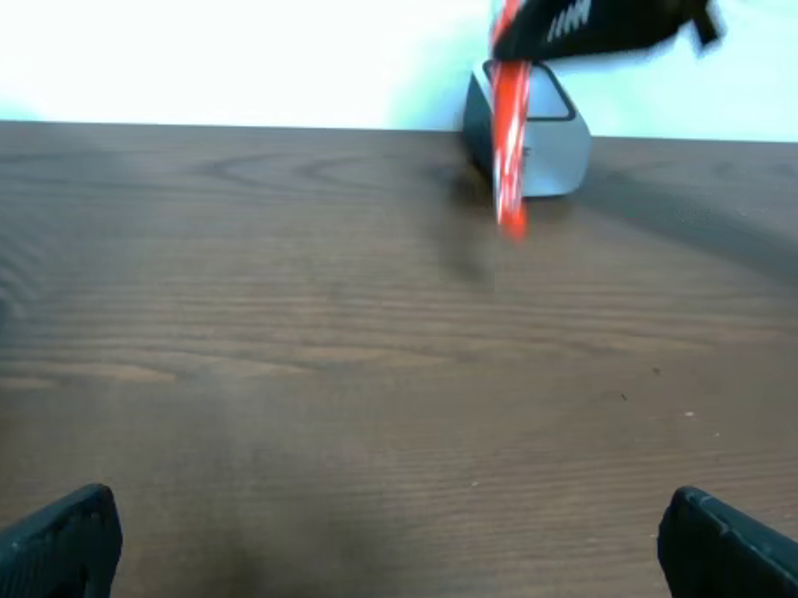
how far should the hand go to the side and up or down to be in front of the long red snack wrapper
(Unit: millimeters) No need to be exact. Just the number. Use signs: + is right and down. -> [+71, -56]
